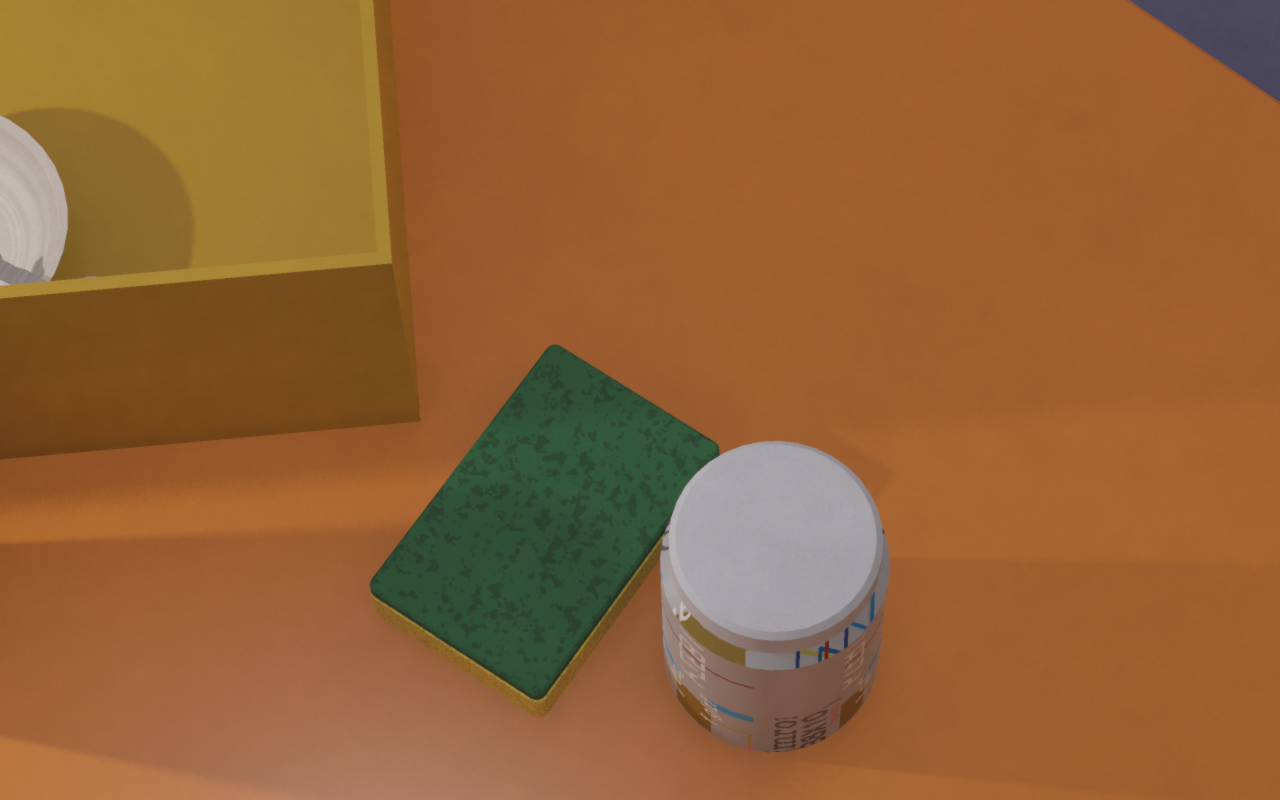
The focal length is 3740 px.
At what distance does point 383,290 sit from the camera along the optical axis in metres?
1.139

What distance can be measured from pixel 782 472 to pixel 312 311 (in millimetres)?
155

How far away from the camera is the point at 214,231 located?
4.129ft

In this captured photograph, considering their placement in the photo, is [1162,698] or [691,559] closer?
[691,559]

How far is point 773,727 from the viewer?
1.156 metres

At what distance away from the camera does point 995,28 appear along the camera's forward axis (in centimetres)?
128.8

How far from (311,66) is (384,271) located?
177mm

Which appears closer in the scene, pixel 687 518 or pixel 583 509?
pixel 687 518

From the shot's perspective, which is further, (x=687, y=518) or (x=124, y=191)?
(x=124, y=191)

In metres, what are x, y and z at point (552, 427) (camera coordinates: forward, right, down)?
(1.205, -0.028, 0.009)

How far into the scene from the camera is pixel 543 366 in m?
1.213

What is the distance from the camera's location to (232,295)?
113.3 cm

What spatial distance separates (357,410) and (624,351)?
0.301 ft

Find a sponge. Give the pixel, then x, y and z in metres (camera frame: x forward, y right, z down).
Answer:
(542,530), at (1.190, -0.031, 0.042)

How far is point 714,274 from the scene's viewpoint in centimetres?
125.2

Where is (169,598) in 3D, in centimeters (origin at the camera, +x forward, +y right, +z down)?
(120.9, -15.2, 6.4)

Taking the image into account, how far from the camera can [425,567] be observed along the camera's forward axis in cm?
118.6

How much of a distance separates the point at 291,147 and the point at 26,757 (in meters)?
0.229
